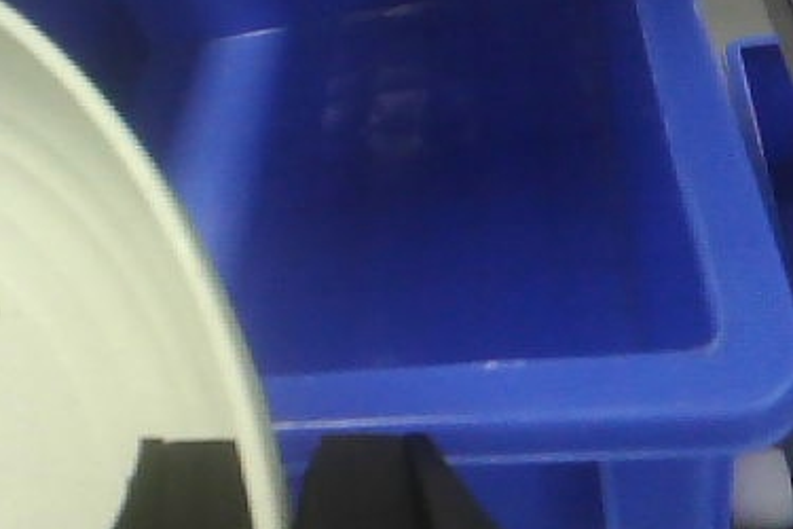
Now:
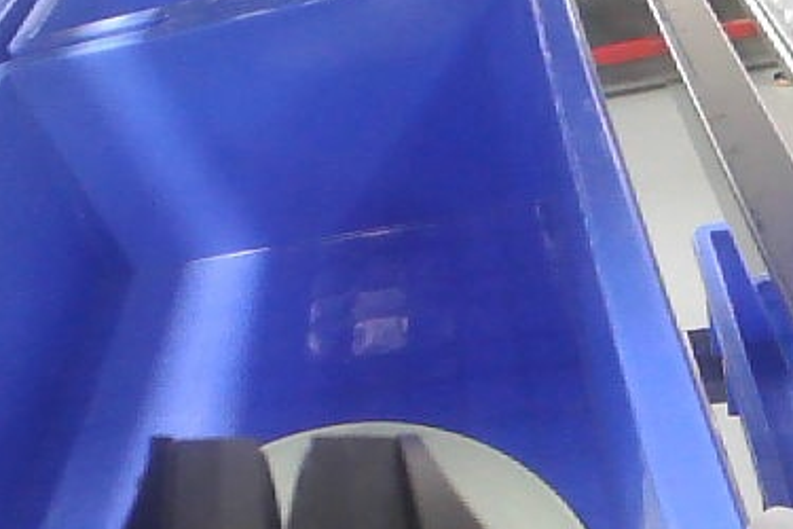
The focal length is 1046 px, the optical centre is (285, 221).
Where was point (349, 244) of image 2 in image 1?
[371, 22]
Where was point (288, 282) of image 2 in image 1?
[307, 59]
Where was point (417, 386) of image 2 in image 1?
[435, 155]
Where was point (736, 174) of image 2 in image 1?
out of view
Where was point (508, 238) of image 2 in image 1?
[536, 14]
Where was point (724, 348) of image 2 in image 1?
hidden
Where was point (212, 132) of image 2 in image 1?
out of view
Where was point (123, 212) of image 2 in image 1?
out of view
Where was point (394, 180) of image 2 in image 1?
out of view
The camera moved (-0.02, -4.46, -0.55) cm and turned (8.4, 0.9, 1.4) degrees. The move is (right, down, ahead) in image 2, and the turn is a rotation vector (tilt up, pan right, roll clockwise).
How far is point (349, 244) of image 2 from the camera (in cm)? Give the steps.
Same point in image 1: (371, 22)
Lens distortion: small
With the camera's turn undone = (371, 22) rotated by (-8.4, -0.9, -1.4) degrees = (350, 176)
Parallax in y = 176 - 244 = -68 px
Pixels from centre = 176 - 221 = -45 px
Depth = (focal length · move down - pixels from centre · move ahead) / parallax = (1046 · (-4.46) - (-45) · (-0.55)) / (-68) = (-4665.16 - 24.75) / (-68) = -4689.91 / (-68) = 69.0 cm
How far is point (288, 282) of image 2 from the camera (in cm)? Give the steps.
Same point in image 1: (307, 59)
Lens distortion: small
With the camera's turn undone = (307, 59) rotated by (-8.4, -0.9, -1.4) degrees = (288, 213)
Parallax in y = 213 - 282 = -69 px
Pixels from centre = 213 - 221 = -8 px
Depth = (focal length · move down - pixels from centre · move ahead) / parallax = (1046 · (-4.46) - (-8) · (-0.55)) / (-69) = (-4665.16 - 4.4) / (-69) = -4669.56 / (-69) = 67.7 cm
